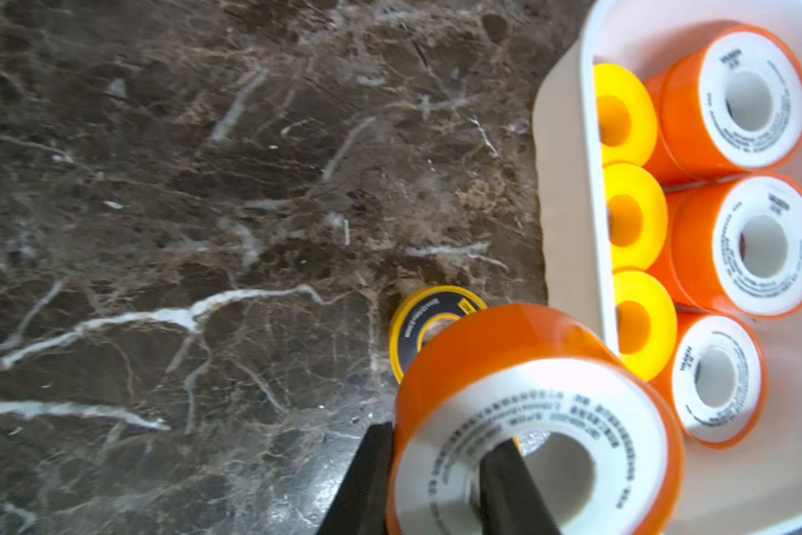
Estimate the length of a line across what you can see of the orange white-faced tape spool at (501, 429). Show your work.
Actual size ≈ 6.6 cm
Edges: (395, 429), (679, 429)
Size in the image = 679 - 395 = 284 px
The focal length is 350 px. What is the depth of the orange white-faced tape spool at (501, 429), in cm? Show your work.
Depth = focal length * actual size / size in the image = 350 * 6.6 / 284 = 8.1 cm
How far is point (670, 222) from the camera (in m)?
0.196
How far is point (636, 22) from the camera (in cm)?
18.8
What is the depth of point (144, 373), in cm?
16.0
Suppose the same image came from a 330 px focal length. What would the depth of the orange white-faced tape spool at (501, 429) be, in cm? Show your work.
Depth = focal length * actual size / size in the image = 330 * 6.6 / 284 = 7.7 cm
